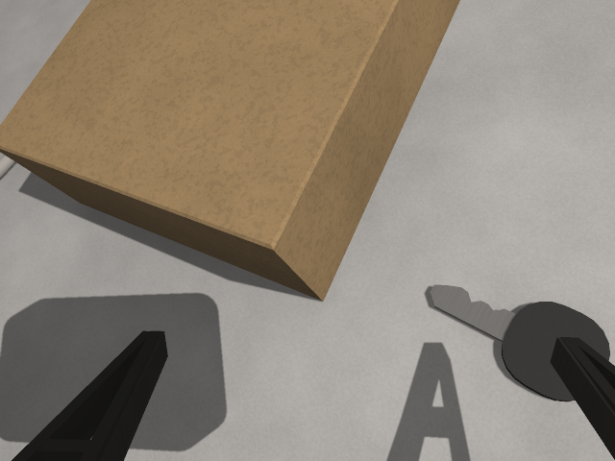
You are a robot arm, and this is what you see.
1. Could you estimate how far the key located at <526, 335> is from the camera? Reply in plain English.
Seen from the camera, the key located at <526, 335> lies at a depth of 5.0 inches.
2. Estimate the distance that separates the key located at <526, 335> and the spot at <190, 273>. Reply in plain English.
Taking depth into account, the key located at <526, 335> and the spot at <190, 273> are 4.3 inches apart.
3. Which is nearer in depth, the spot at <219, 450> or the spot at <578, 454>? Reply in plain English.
For the spot at <219, 450> versus the spot at <578, 454>, closer to the camera is the spot at <578, 454>.
